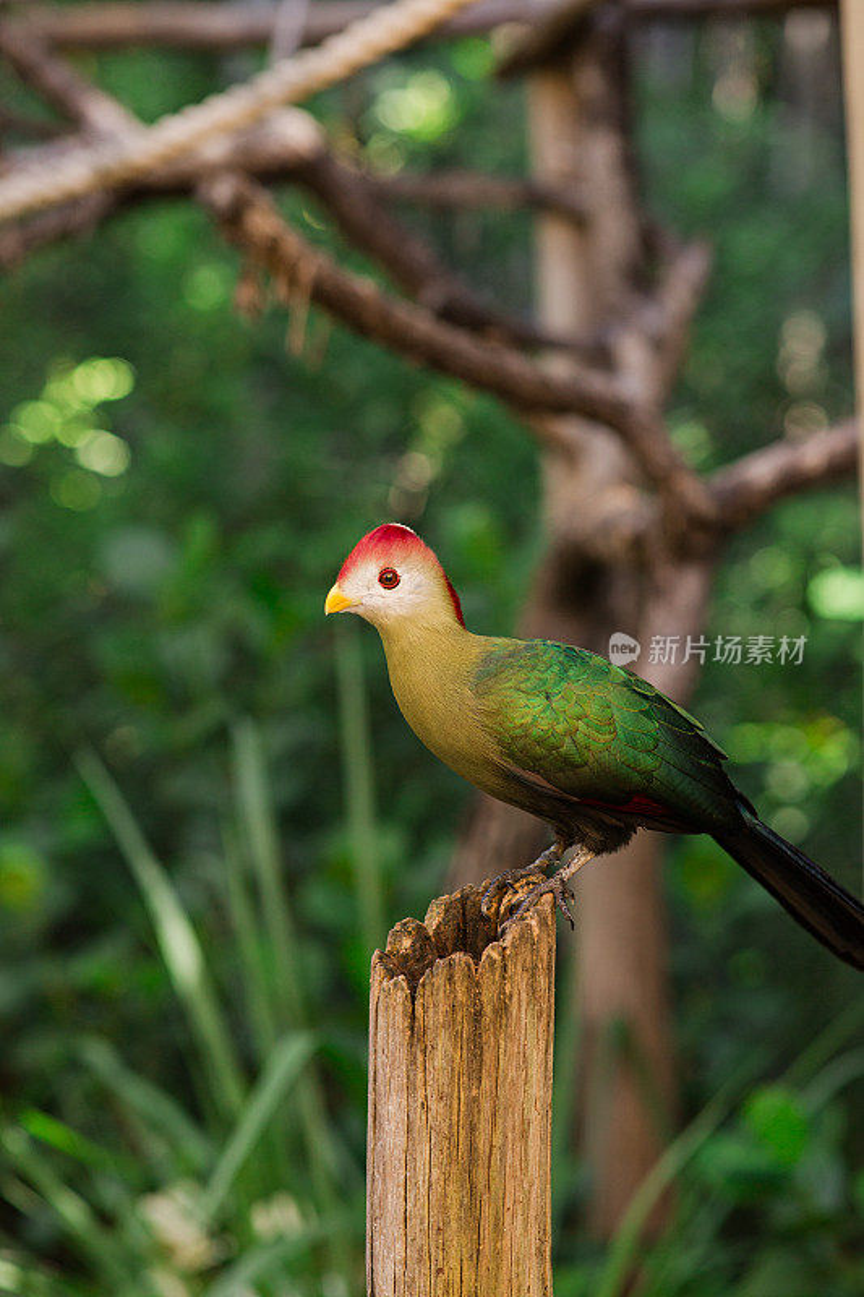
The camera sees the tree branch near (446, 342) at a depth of 2.09 m.
